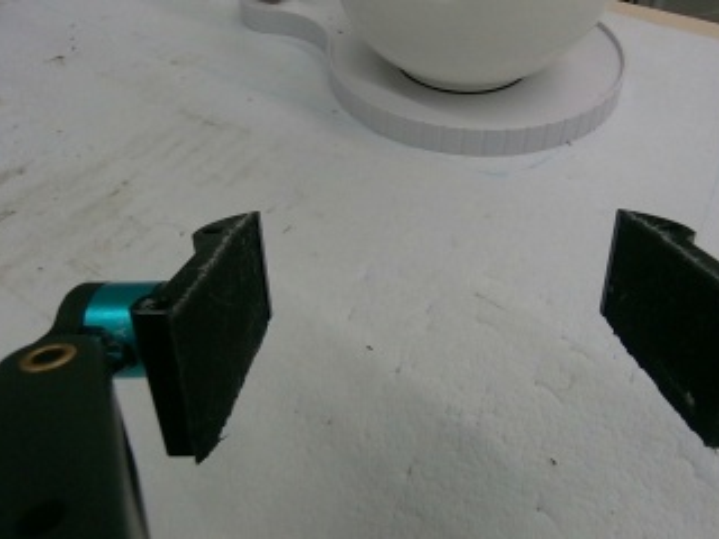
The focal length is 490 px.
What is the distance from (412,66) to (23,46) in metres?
0.267

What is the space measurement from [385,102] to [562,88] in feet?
0.302

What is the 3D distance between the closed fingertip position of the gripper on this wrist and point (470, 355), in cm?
6.1

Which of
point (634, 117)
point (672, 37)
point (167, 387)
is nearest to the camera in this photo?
point (167, 387)

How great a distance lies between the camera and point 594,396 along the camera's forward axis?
151 mm

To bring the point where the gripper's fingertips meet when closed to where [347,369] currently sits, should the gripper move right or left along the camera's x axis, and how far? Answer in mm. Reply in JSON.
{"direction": "left", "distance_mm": 21}

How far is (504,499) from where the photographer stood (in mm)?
134

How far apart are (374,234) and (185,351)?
13.3 cm

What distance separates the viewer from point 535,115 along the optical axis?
0.229m

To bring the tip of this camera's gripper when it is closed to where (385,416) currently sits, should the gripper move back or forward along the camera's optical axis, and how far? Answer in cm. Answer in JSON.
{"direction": "forward", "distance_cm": 4.1}

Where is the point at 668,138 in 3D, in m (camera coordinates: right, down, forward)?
(0.155, -0.066, 0.232)

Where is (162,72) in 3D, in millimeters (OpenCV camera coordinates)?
(-116, -117, 299)

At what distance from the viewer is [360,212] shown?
212mm

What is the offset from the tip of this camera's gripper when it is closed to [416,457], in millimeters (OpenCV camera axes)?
(0, 49, 33)

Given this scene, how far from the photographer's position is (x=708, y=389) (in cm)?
7.6

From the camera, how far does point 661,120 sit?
9.51 inches

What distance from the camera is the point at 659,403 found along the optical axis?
5.80 inches

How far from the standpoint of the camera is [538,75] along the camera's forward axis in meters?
0.252

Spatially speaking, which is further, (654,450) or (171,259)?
(171,259)

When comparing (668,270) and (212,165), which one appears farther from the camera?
(212,165)

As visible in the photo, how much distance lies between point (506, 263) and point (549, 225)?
3.0 centimetres

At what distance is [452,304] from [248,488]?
9.0 cm

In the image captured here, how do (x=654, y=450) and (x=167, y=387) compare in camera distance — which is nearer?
(x=167, y=387)

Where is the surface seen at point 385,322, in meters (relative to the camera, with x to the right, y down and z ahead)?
(0.010, 0.019, 0.175)

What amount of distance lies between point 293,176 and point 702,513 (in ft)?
0.645

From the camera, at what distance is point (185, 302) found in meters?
0.077

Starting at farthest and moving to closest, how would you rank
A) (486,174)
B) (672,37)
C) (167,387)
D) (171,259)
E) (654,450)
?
1. (672,37)
2. (486,174)
3. (171,259)
4. (654,450)
5. (167,387)
